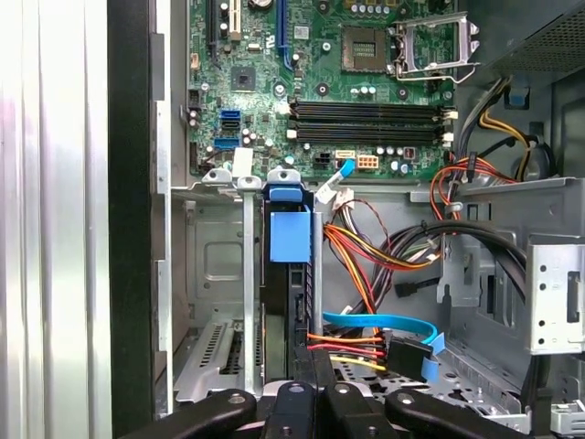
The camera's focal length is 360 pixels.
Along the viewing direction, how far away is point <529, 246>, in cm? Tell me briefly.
Point <529, 246> lies at roughly 20 cm from the camera.
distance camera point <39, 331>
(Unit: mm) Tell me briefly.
Point <39, 331> sits 331 mm from the camera.
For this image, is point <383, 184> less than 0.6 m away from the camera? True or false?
true
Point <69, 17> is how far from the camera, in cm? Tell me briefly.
Relative to the camera, point <69, 17> sits at a depth of 33 cm.
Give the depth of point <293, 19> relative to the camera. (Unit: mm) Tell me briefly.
In this image, the depth of point <293, 19> is roughly 323 mm.
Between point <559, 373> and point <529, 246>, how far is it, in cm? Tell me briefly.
The estimated distance from point <559, 373> to point <529, 246> is 9 cm.
